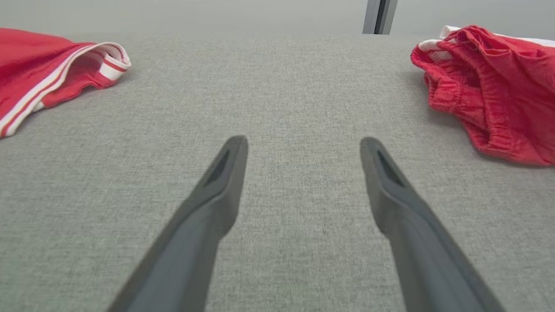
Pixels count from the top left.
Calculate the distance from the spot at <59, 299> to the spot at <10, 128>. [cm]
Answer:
16cm
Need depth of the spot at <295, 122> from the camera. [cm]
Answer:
23cm
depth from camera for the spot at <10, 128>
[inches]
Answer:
10in
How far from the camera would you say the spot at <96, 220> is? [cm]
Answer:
19cm
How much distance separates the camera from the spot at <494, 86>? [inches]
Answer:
8in
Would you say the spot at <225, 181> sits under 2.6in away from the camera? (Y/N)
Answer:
N
